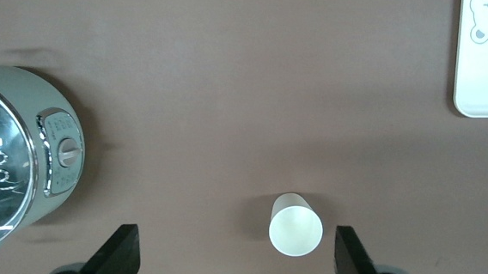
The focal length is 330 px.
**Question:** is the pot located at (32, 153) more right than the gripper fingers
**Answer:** Nope

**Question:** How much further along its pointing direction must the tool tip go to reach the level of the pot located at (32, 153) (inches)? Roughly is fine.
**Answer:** 10in

